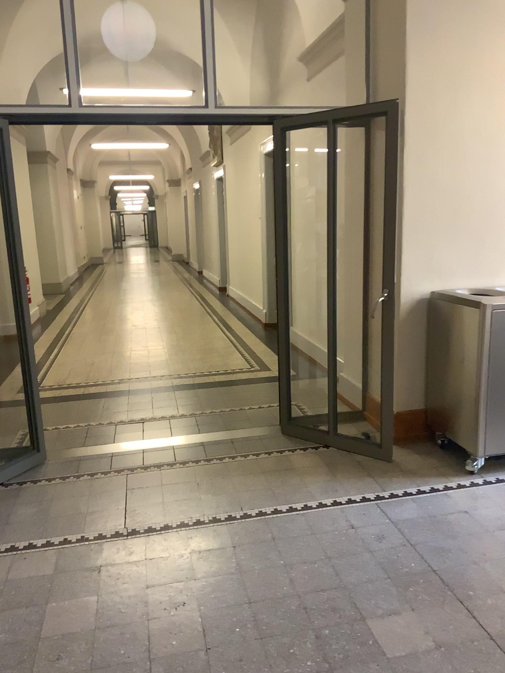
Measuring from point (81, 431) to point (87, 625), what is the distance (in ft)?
6.84

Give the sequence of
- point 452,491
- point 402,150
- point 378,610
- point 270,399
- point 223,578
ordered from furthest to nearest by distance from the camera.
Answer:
point 270,399
point 402,150
point 452,491
point 223,578
point 378,610

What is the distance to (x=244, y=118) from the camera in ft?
11.5

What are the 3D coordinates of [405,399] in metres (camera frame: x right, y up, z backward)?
(1.04, -0.48, -3.78)

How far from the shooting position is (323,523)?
9.12ft

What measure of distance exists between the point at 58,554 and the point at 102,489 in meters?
0.63

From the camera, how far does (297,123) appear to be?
3.47m

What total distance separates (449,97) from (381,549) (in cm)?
263

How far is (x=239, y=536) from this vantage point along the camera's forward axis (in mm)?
2684

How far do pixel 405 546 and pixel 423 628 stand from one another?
1.68 feet

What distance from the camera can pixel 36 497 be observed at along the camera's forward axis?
123 inches

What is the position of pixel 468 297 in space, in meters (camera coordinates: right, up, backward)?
(1.33, 0.20, -3.43)

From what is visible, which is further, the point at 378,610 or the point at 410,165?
the point at 410,165

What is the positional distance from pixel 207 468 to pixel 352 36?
3131mm

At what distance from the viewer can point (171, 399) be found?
473 centimetres

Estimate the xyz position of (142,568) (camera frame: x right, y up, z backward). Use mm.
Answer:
(-482, -1053, -2463)

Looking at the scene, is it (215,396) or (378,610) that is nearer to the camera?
(378,610)

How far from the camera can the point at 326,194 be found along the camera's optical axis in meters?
3.88

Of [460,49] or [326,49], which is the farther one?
[326,49]

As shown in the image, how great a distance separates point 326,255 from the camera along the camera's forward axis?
385 centimetres

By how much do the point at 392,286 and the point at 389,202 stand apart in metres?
0.48

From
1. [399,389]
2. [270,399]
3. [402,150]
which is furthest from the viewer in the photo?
[270,399]

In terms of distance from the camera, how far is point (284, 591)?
228 cm
